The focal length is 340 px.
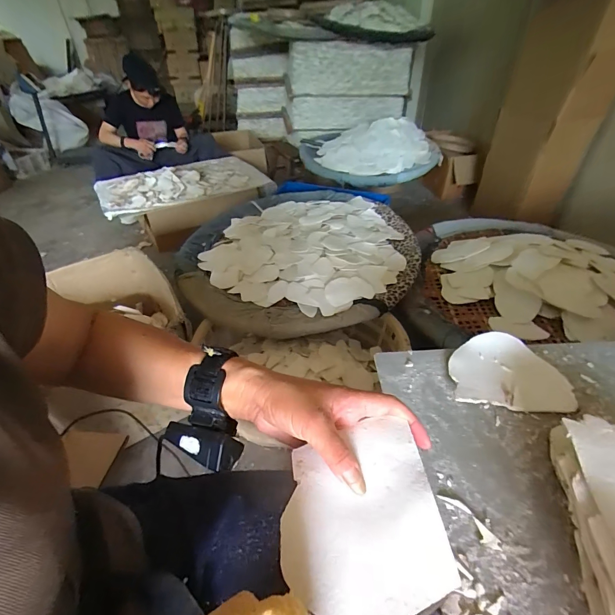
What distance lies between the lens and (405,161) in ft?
6.78

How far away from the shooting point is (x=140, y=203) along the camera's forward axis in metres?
1.81

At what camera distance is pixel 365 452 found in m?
0.29

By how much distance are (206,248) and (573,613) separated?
1.36 meters

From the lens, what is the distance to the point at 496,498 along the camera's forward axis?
0.39 meters

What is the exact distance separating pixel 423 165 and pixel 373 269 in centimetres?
126.6

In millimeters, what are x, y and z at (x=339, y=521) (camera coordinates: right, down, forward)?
(23, 153, 252)

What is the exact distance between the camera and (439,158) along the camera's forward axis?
203.2 centimetres

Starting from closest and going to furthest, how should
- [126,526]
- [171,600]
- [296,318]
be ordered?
[171,600]
[126,526]
[296,318]

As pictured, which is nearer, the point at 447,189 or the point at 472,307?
the point at 472,307

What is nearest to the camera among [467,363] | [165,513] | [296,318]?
[165,513]

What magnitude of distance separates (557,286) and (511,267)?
12.4 cm

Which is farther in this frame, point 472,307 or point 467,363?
point 472,307

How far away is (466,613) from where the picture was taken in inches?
12.43

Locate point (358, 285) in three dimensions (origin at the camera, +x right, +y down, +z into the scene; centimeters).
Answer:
(15.3, -6.8, 105.8)

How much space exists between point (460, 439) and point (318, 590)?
0.28m

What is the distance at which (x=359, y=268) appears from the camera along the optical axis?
111.1cm

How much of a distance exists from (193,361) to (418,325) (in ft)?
2.67

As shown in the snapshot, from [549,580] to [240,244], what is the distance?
120.7cm

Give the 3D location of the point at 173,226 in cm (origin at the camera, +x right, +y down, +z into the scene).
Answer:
(-77.4, -46.7, 194.4)

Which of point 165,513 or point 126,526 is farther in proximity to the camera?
point 165,513

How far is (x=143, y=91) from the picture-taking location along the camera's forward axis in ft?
7.20

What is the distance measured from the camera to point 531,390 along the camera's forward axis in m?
0.48
